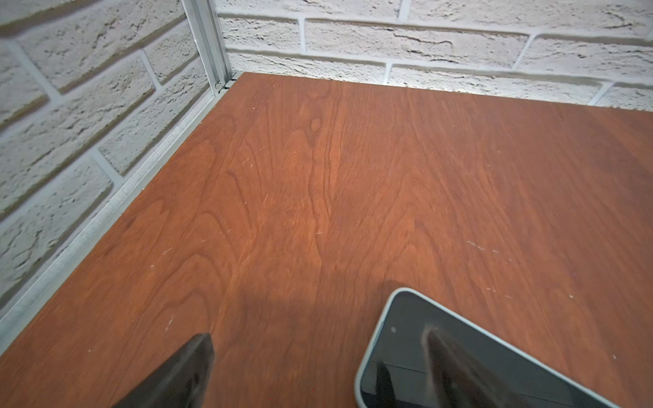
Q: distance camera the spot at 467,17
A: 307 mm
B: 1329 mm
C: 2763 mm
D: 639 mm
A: A
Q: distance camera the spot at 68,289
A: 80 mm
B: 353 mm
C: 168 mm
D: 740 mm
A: C
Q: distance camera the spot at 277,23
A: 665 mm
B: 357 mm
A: B
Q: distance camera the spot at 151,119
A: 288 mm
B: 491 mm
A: A
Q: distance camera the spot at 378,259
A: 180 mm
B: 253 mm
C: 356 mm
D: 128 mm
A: A
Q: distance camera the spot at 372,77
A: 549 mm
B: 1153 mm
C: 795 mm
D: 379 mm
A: D
